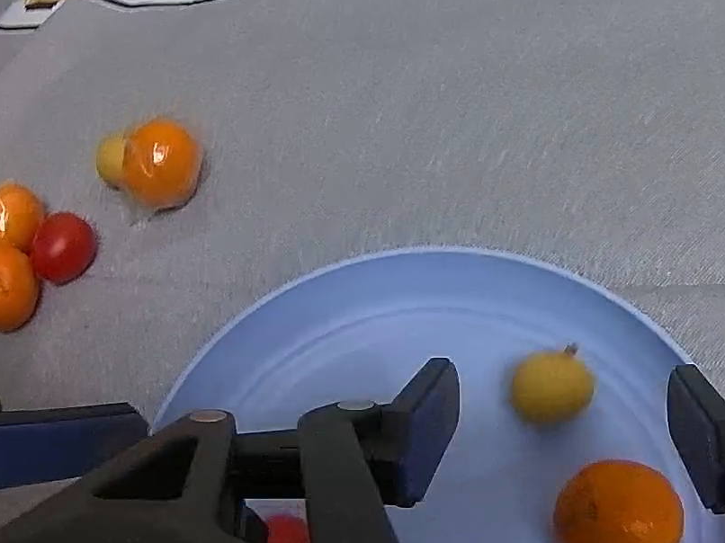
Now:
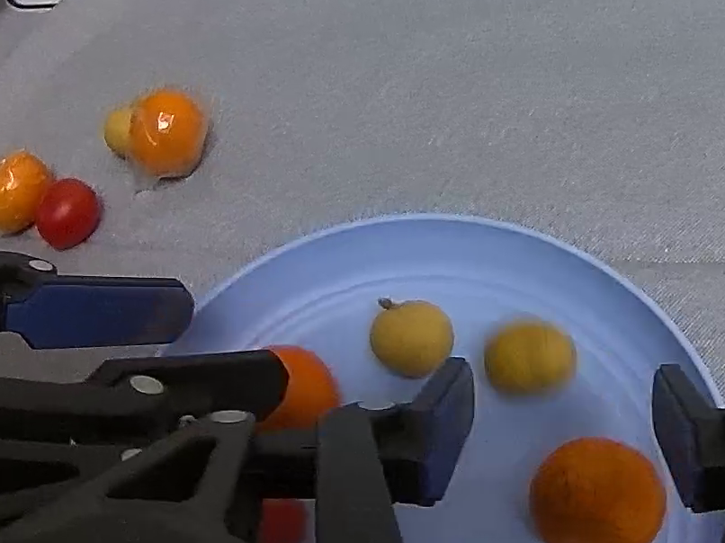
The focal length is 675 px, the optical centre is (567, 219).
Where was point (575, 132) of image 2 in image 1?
[573, 156]
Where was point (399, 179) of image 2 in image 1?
[400, 207]
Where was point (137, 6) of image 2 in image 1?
[121, 28]
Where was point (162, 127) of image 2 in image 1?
[157, 159]
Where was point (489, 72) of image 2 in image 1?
[484, 95]
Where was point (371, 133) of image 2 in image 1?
[368, 160]
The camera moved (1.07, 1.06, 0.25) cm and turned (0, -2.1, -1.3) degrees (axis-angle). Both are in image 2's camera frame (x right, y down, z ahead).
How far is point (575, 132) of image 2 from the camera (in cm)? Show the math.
Match in image 1: (573, 156)
Lens distortion: small
Corrected for the turn = (573, 156) rotated by (0, 2.1, 1.3) degrees = (599, 156)
Parallax in x = 599 - 575 = 24 px
Pixels from centre = 599 - 567 = 32 px
Depth = (focal length × move right - pixels from centre × move ahead) / parallax = (675 × 1.07 - 32 × 0.25) / 24 = (722.25 - 8) / 24 = 714.25 / 24 = 29.8 cm
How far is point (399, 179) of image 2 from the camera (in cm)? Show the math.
Match in image 1: (400, 207)
Lens distortion: small
Corrected for the turn = (400, 207) rotated by (0, 2.1, 1.3) degrees = (426, 204)
Parallax in x = 426 - 399 = 27 px
Pixels from centre = 426 - 567 = -141 px
Depth = (focal length × move right - pixels from centre × move ahead) / parallax = (675 × 1.07 - (-141) × 0.25) / 27 = (722.25 - (-35.25)) / 27 = 757.5 / 27 = 28.1 cm
